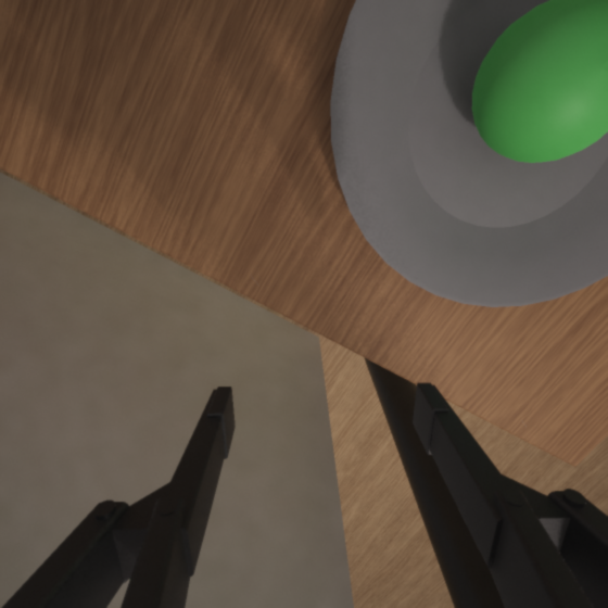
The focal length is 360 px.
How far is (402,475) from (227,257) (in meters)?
1.489

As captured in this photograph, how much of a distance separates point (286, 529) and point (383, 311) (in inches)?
16.55

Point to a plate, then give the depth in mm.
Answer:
(444, 168), 212 mm

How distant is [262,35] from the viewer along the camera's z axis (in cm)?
19.2

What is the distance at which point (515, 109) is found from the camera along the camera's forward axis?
15.5cm

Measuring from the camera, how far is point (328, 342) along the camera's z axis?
1251mm

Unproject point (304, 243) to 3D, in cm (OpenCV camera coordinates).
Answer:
(0.0, -3.9, 22.9)

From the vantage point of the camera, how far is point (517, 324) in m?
0.250

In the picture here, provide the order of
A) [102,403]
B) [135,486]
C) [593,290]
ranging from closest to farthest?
[593,290] < [135,486] < [102,403]

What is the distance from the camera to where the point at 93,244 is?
3.157 feet

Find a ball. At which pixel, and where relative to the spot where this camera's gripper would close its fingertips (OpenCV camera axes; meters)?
(546, 83), offset (0.089, -0.130, 0.001)

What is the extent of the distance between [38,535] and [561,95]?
1.734ft

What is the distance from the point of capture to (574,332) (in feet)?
0.830

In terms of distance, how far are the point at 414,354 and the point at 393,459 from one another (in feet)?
4.387

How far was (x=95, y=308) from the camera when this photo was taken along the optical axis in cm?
72.2

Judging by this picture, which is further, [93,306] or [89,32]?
[93,306]

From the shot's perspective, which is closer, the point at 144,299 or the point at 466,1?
the point at 466,1

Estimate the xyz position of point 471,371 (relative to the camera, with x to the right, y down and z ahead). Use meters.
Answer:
(0.123, 0.050, 0.262)

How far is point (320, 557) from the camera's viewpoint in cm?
50.0
